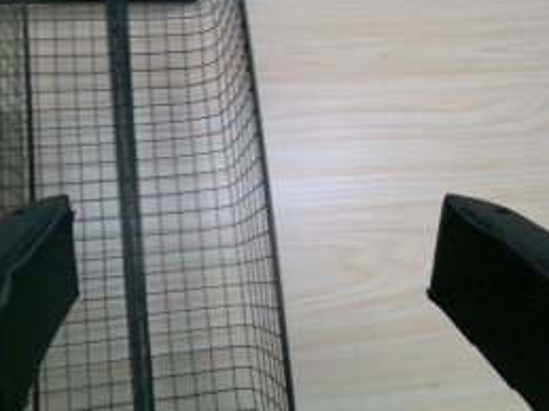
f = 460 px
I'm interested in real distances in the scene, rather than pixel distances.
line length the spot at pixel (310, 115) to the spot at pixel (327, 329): 169 mm
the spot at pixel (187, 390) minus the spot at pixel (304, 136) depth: -54 mm
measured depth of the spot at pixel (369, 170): 388 mm
